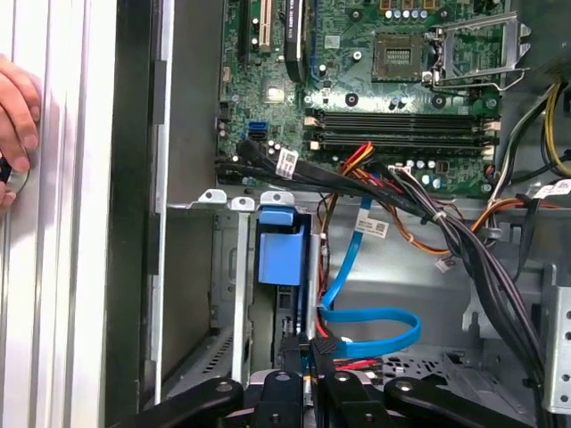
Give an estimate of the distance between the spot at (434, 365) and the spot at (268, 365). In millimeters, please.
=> That's roughly 191 millimeters.
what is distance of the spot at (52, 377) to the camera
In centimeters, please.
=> Close to 37.3 centimeters.
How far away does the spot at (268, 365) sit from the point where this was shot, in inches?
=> 7.5 inches.
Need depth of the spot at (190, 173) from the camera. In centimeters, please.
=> 25.4 centimeters or so.
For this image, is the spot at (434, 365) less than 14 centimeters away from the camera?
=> Nope.
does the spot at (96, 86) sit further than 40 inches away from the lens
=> Nope.
